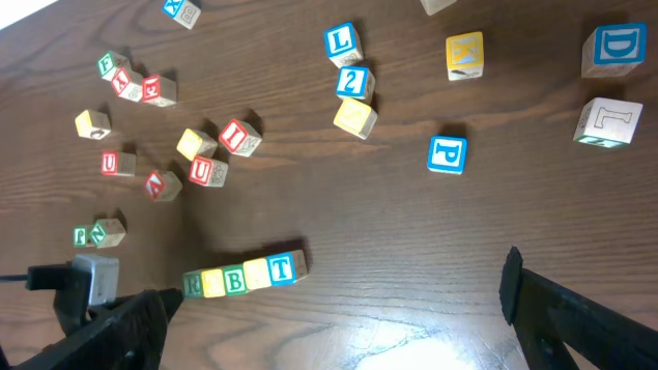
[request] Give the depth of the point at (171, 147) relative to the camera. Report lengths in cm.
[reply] 45.4 cm
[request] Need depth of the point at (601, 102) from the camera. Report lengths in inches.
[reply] 10.1 in
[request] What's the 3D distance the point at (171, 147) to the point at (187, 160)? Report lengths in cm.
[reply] 3.4 cm
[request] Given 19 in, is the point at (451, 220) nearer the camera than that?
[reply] Yes
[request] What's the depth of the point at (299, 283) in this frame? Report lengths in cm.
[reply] 37.4 cm
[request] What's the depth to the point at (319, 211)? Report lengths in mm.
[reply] 370 mm
